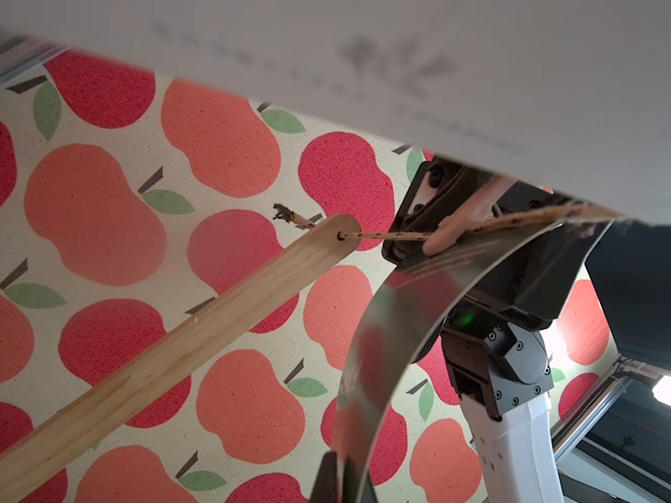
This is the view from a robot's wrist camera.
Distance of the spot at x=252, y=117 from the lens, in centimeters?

52.7 cm.

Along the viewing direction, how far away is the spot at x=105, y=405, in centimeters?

21.5 cm.

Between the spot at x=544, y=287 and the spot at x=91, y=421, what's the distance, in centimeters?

27.4 cm.

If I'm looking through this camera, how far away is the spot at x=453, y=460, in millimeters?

649 mm.

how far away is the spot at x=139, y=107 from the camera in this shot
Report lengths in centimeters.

48.4 cm.

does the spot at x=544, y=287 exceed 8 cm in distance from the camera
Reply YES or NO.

YES.

